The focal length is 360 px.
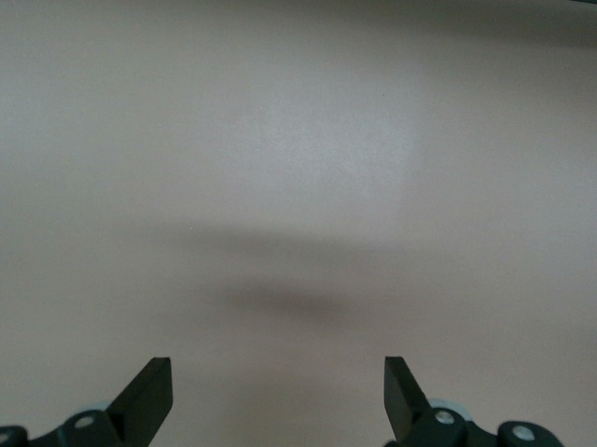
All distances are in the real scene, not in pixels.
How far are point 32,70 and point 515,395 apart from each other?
0.795 meters

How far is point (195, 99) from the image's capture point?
0.468m

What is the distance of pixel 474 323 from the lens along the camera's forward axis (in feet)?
1.654

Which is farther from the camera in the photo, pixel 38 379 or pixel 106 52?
pixel 38 379

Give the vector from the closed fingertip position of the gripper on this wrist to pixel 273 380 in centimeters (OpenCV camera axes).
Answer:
(-2.9, 15.6, 34.9)

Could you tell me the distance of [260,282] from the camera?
49.7 cm

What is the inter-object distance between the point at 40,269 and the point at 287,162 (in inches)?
14.63

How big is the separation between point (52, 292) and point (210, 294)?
220 mm

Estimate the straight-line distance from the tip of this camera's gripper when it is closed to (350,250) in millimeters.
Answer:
338

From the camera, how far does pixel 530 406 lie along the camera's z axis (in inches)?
20.39

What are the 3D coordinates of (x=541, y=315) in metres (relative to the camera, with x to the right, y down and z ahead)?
(0.337, 0.123, 0.503)

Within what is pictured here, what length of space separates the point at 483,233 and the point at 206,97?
0.412 meters

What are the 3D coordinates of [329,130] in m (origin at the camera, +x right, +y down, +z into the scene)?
(0.037, -0.127, 0.473)

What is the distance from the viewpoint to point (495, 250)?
492 millimetres

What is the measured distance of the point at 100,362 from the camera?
0.510 metres

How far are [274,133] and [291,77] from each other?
0.074 metres

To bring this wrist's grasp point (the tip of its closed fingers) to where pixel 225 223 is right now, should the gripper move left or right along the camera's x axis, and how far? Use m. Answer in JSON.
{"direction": "left", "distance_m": 0.092}

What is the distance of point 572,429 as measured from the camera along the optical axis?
52.2 cm

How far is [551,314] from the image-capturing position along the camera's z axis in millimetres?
503

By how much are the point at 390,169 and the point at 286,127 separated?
0.483ft

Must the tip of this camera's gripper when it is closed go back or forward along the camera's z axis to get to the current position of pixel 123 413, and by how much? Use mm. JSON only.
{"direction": "back", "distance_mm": 50}

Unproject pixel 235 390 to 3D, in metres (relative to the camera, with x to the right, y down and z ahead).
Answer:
(-0.094, 0.234, 0.515)

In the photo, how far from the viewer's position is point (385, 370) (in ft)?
0.483

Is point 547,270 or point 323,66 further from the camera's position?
point 547,270
